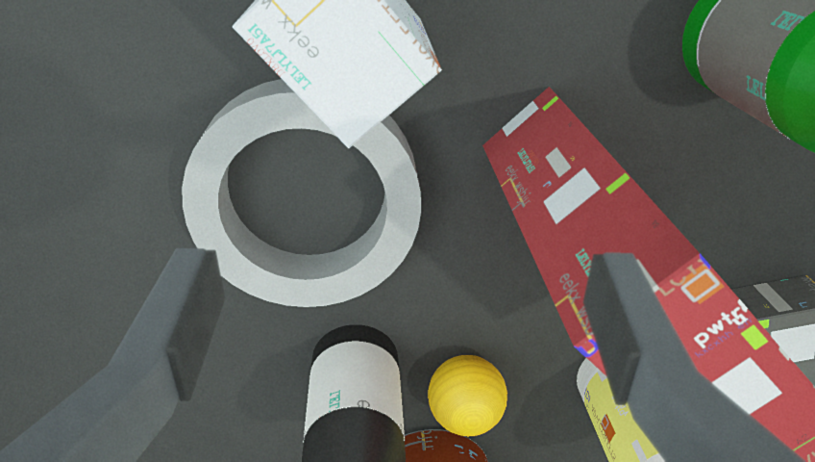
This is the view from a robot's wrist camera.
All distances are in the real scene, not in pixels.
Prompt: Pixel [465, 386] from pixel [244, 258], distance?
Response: 5.1 inches

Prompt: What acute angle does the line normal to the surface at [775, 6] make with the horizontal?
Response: 0°

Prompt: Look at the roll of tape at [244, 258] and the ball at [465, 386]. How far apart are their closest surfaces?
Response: 2.6 inches

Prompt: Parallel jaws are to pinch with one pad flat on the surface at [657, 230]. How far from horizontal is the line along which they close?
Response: 0°

